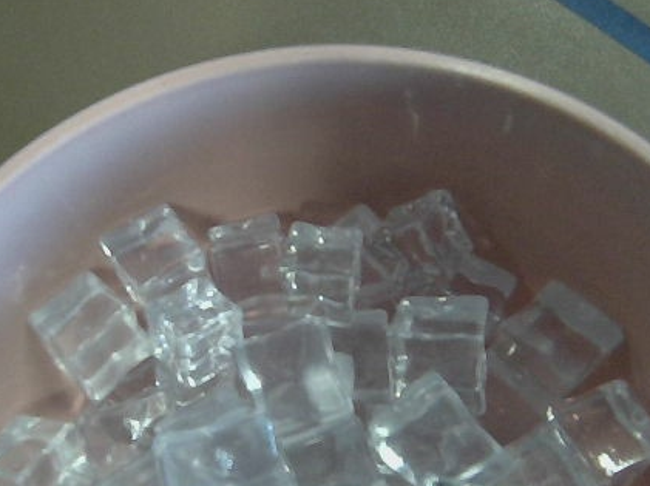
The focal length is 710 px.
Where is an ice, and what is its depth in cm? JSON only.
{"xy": [88, 329], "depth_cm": 18.5}
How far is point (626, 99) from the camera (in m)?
0.233
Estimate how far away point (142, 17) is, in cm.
23.6
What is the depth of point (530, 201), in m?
0.165
